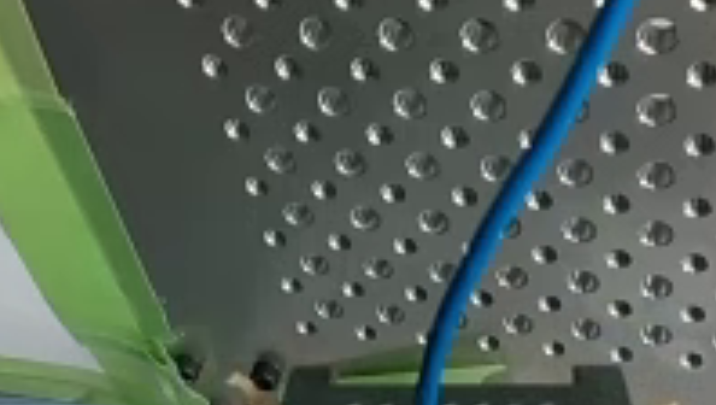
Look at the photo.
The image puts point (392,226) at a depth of 30.5 cm.
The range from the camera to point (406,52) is 26.3 cm.
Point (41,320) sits 39.2 cm from the camera.
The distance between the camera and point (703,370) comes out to 31.1 cm.
